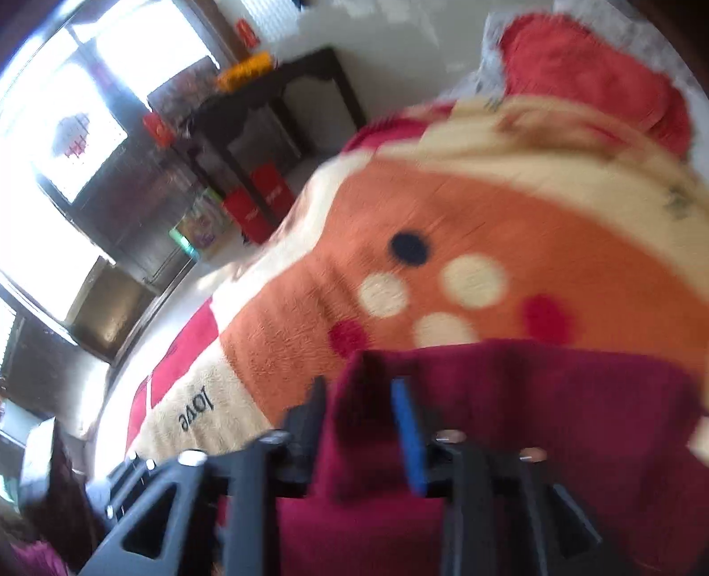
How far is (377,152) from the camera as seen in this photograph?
0.926ft

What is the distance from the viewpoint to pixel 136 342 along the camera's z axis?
173.4cm

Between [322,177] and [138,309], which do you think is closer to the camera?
[322,177]

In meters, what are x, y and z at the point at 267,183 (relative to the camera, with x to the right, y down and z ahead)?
(-0.478, -0.586, 1.398)

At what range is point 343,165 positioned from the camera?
0.980 feet

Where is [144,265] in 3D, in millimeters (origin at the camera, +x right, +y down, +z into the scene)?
(-1697, -231, 1764)

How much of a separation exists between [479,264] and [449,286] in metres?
0.024

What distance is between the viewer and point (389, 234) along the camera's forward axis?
212 millimetres

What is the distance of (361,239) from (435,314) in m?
0.095

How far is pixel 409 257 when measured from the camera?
194 millimetres

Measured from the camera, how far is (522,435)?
10.0 cm

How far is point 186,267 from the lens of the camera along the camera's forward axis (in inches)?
75.43

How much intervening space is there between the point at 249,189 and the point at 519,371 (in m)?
1.375

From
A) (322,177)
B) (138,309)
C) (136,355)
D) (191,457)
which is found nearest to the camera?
(191,457)

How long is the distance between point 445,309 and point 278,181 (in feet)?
4.930

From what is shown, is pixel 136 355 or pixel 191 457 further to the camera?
pixel 136 355

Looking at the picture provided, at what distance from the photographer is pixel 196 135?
36.82 inches

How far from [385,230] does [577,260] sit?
14.5 cm

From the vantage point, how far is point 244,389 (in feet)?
0.671

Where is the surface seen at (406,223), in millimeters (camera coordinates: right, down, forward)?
(40, -50, 208)

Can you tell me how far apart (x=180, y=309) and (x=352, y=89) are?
1.781m

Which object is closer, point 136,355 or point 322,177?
point 322,177

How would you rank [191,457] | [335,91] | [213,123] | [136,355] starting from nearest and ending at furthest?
[191,457], [213,123], [335,91], [136,355]
